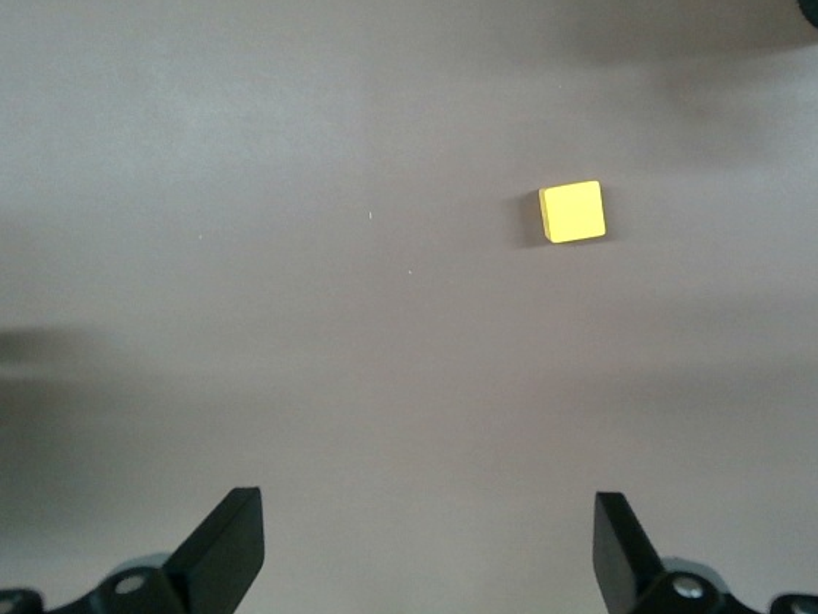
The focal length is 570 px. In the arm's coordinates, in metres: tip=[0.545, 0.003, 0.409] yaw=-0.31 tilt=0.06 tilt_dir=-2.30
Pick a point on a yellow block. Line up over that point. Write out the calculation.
Yellow block: pixel (573, 206)
Spot straight below the gripper: (466, 289)
Offset right in the image ≈ 0.099 m
Offset up in the image ≈ 0.082 m
Image right, in the arm's axes = (cos(yaw), sin(yaw)) = (cos(-0.31), sin(-0.31)) = (0.952, -0.305)
Image up, in the arm's axes = (-sin(yaw), cos(yaw)) = (0.305, 0.952)
Move = offset right × image right + offset up × image up = 0.099 × (0.952, -0.305) + 0.082 × (0.305, 0.952) = (0.119, 0.048) m
New position = tip + move = (0.545, 0.003) + (0.119, 0.048) = (0.664, 0.051) m
Distance to move = √(0.119² + 0.048²) = 0.128 m
Lined up before moving (within 0.02 m)? 0.128 ≥ 0.02, so no
